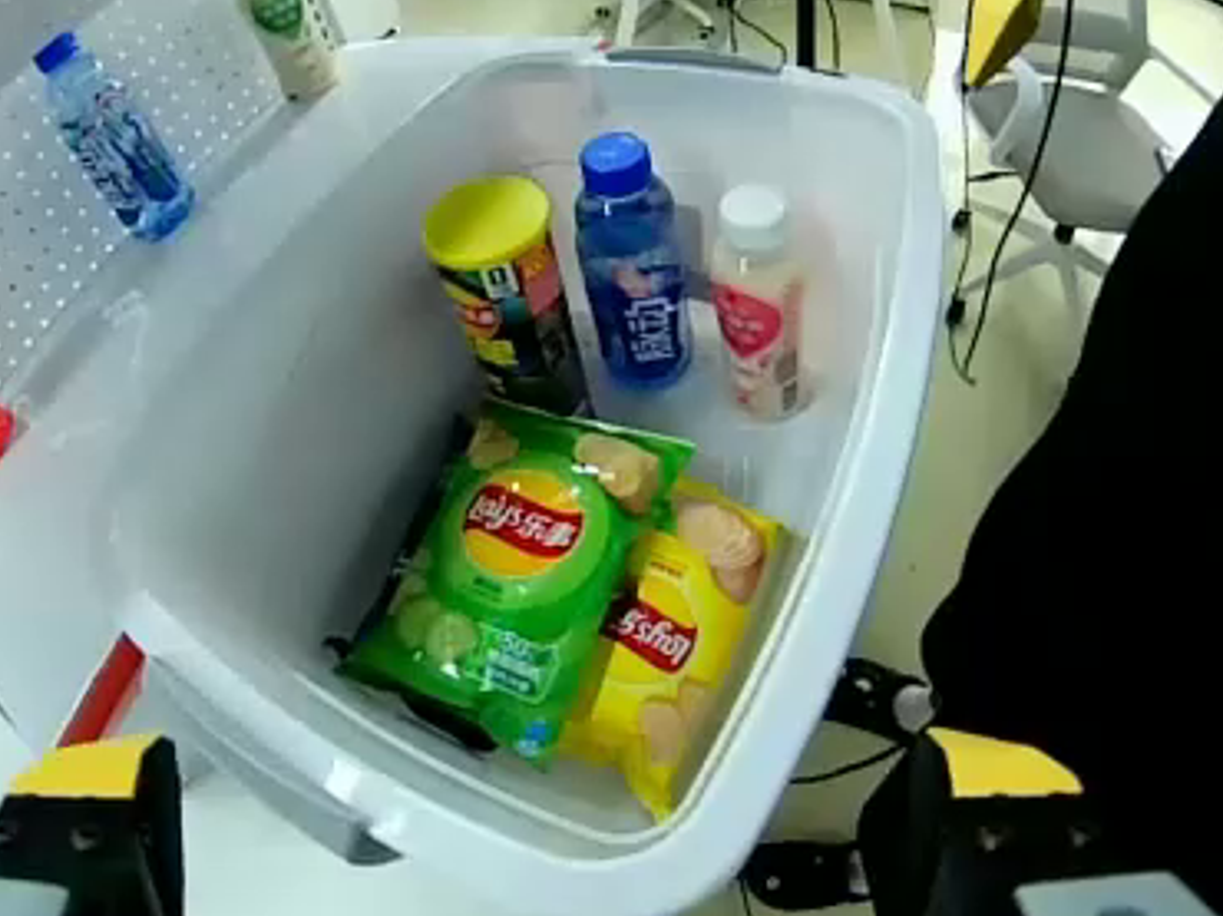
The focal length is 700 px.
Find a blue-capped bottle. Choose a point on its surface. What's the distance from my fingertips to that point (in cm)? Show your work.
Where the fingertips would meet: pixel (528, 681), depth ≈ 12.4 cm
Blue-capped bottle: pixel (629, 262), depth ≈ 40.8 cm
Forward = object depth - fingertip depth = 40.8 - 12.4 = 28.4 cm
Right of the fingertips ≈ 5.5 cm
Down from the fingertips ≈ -14.0 cm
Straight-line distance = √(forward² + right² + down²) = √(28.4² + 5.5² + (-14.0)²) = 32.1 cm
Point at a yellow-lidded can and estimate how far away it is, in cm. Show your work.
Location: (500, 286)
Edges: (454, 303), (558, 285)
Apparent span = √((558 - 454)² + (303 - 285)²) = 106 px
True span ≈ 5.8 cm
Depth = focal length · true span / apparent span = 700 · 5.8 / 106 = 38.3 cm
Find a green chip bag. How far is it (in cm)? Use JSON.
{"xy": [513, 570], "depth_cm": 35.2}
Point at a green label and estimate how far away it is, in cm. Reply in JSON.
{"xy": [285, 24], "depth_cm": 56.2}
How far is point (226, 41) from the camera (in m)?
0.599
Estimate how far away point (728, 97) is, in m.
0.374
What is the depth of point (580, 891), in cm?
15.3
